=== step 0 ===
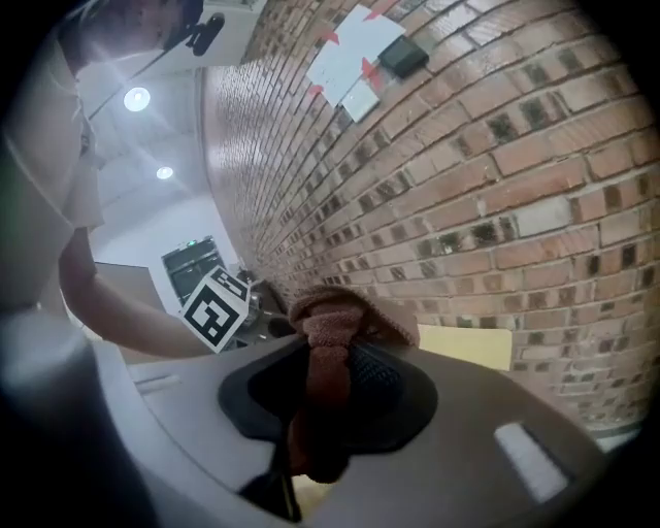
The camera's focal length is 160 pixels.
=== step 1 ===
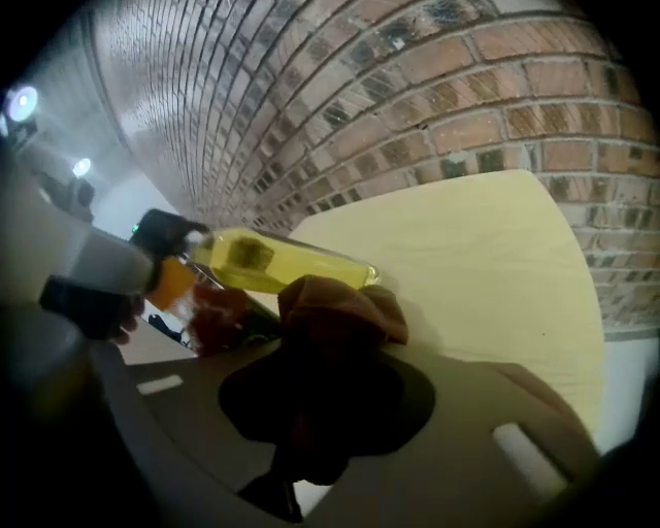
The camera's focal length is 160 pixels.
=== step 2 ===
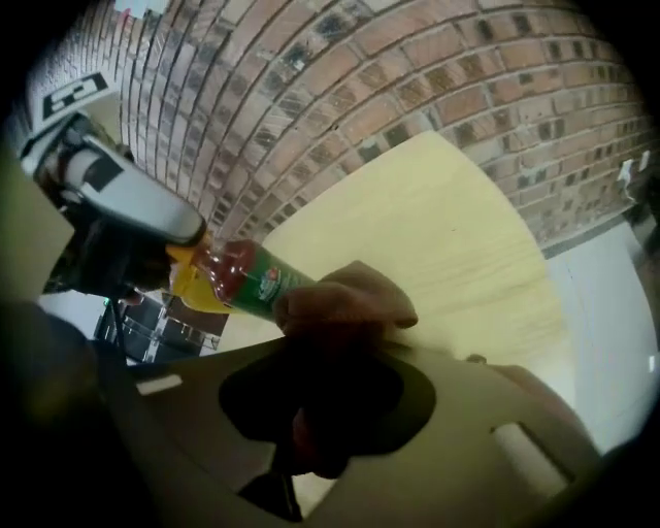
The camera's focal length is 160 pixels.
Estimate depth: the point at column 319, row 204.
Around 372 millimetres.

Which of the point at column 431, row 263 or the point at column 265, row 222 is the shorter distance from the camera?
The point at column 431, row 263, I think.

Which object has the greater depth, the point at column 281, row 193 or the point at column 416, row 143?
I think the point at column 281, row 193.

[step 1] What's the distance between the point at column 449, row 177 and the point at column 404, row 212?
Approximately 122 millimetres.

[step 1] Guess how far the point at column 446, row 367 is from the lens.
It's about 80 millimetres away.

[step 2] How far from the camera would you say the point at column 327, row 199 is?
It's about 349 millimetres away.

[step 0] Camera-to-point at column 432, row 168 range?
I'd say 271 millimetres.

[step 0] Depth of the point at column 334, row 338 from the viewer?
Depth: 87 millimetres.

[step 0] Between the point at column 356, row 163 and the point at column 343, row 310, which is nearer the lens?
It's the point at column 343, row 310.

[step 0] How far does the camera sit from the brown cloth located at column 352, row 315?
Maybe 90 millimetres.

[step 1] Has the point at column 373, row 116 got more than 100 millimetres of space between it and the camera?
yes

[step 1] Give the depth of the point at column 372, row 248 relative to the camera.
220 millimetres, roughly.

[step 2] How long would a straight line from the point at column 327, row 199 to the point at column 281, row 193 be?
They're about 162 millimetres apart.

